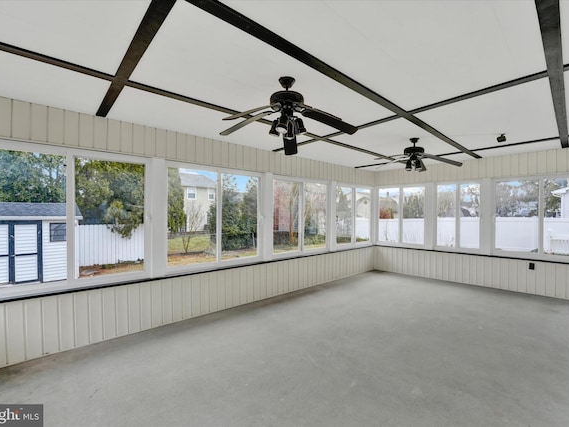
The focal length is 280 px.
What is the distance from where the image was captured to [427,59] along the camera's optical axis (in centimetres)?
206

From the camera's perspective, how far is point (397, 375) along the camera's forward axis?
2.49m

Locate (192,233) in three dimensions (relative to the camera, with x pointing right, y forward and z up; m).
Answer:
(-1.34, 4.10, -0.29)

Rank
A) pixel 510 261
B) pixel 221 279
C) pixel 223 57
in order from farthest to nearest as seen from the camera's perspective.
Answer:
pixel 510 261 > pixel 221 279 > pixel 223 57

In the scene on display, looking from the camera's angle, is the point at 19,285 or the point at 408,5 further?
the point at 19,285

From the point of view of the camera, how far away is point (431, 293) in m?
5.02

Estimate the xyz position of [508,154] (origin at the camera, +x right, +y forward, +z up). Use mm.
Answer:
(4288, 5163, 1126)

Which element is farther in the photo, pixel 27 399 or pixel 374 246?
pixel 374 246

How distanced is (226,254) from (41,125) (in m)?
2.69

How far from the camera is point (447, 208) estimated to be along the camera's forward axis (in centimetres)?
610

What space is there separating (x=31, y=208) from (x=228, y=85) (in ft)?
8.06

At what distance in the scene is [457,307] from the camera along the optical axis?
13.9ft

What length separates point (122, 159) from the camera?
138 inches

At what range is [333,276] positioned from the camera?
20.1ft

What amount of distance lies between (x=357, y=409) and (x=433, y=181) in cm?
551

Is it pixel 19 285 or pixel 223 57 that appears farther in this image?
pixel 19 285

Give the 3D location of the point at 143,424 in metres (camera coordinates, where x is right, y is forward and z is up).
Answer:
(-0.98, 1.97, -1.47)

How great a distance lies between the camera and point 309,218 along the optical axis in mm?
5774

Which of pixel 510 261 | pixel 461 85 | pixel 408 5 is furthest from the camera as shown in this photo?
pixel 510 261

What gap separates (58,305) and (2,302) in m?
0.43

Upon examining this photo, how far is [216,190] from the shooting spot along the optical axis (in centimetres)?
434

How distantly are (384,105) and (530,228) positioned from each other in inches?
175

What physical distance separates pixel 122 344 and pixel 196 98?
2.81 meters
